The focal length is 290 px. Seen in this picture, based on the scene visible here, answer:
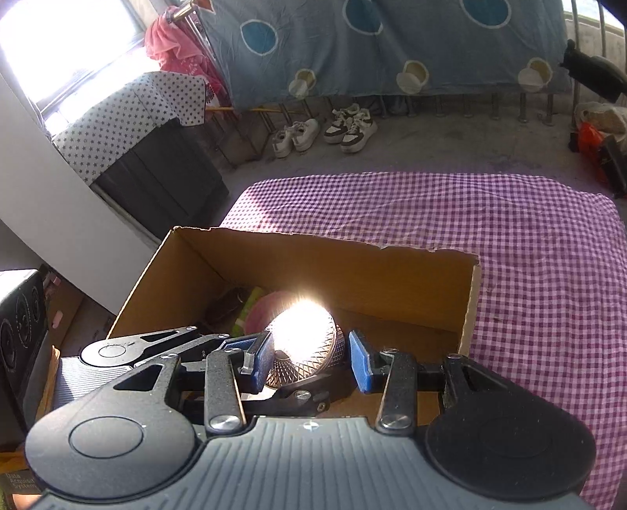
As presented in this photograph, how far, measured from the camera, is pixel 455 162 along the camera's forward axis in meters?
0.971

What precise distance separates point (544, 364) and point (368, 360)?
19.5 cm

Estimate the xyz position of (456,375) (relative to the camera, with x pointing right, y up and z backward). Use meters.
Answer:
(0.042, -0.031, -0.073)

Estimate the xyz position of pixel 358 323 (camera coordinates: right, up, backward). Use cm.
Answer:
(4.4, -5.2, -26.6)

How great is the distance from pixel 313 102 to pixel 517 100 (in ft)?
3.492

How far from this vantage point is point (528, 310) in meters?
0.206

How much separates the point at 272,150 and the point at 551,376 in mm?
1584

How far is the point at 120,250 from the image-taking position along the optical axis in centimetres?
84.9

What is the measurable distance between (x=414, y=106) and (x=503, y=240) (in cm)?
125.6

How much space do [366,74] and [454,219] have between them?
45.57 inches

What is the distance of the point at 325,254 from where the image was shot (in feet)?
0.679

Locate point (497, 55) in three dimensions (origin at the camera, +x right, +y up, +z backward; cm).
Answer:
(73.8, 84.0, -75.3)

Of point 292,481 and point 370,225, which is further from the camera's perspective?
point 370,225

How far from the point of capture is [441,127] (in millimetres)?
1116

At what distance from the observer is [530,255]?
8.97 inches

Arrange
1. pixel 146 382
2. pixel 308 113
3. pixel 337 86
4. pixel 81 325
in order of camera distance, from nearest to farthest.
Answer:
pixel 146 382
pixel 81 325
pixel 337 86
pixel 308 113

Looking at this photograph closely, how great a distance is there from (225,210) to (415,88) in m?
1.047

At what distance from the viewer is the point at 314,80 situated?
4.005 feet

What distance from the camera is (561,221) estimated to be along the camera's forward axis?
22.2 cm

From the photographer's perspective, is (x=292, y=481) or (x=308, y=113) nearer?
(x=292, y=481)

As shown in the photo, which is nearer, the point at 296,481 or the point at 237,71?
the point at 296,481

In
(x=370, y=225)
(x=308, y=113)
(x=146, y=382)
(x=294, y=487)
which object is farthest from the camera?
(x=308, y=113)

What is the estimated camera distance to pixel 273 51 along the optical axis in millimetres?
1132
